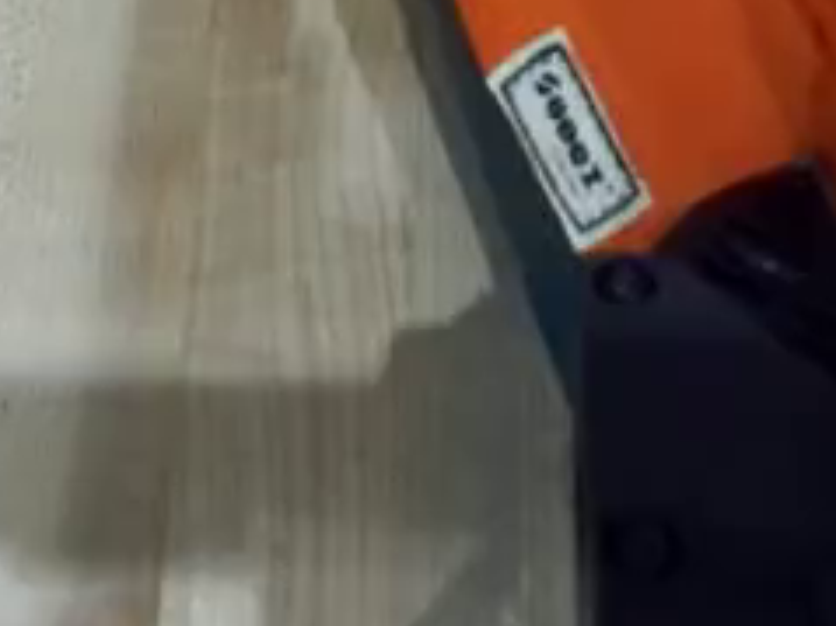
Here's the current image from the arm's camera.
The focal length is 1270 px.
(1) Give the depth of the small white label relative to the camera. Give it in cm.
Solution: about 21.2 cm
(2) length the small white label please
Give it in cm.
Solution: about 3.4 cm
